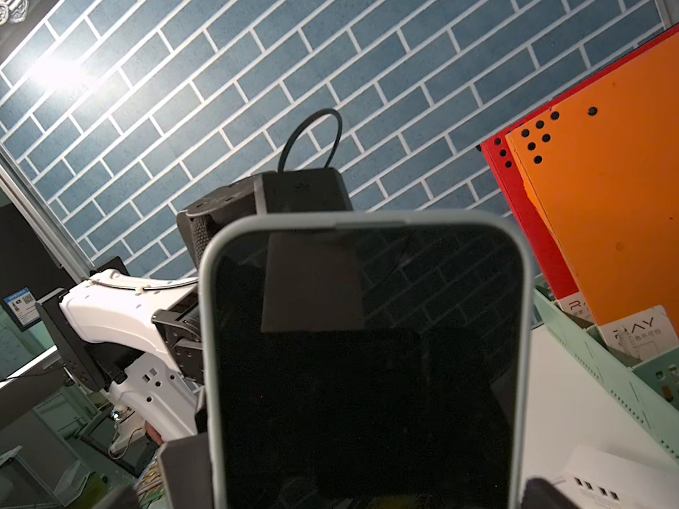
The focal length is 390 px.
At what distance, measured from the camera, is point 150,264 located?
71.9cm

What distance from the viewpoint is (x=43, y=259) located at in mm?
734

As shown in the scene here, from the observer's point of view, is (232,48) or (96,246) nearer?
(232,48)

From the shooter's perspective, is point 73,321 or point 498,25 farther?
point 498,25

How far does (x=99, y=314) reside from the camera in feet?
1.19

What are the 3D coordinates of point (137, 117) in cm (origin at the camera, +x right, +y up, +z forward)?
(-33.9, 21.1, 64.3)

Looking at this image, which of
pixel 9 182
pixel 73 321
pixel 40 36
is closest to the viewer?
pixel 73 321

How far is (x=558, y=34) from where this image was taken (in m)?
0.60

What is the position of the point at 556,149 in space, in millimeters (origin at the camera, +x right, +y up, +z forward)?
(224, 101, 426)

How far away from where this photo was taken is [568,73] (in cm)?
61.5

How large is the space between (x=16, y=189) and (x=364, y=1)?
26.00 inches

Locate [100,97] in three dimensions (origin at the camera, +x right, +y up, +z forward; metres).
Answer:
(-0.397, 0.241, 0.636)

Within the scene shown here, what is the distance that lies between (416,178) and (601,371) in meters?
0.35

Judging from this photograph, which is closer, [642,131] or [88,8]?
[642,131]

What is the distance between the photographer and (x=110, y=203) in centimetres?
68.7

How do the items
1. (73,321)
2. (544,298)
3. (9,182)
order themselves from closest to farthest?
(73,321)
(544,298)
(9,182)

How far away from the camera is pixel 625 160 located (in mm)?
409

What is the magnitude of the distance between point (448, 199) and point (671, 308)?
1.061 feet

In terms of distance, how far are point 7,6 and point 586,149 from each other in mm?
840

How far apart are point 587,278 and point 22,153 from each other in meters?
0.88

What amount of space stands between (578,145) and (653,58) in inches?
3.45

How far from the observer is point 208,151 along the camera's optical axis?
65.4cm

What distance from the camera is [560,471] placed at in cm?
43.1
